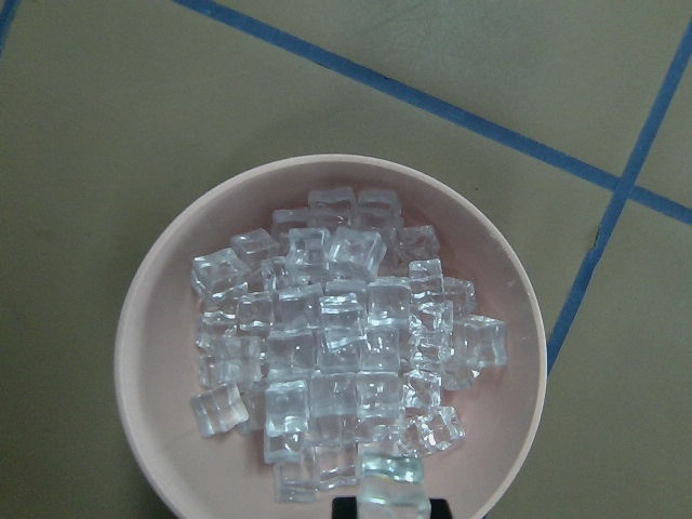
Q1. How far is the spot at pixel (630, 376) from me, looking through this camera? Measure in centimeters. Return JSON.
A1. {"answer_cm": 33.8}

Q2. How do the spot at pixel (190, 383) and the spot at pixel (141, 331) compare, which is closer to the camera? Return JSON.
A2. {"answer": "spot at pixel (141, 331)"}

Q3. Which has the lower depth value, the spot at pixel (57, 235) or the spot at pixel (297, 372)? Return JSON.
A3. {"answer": "spot at pixel (297, 372)"}

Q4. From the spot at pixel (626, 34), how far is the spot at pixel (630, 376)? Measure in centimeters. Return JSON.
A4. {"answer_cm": 22.6}

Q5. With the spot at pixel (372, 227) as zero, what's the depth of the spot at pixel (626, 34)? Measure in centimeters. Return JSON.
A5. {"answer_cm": 5.4}

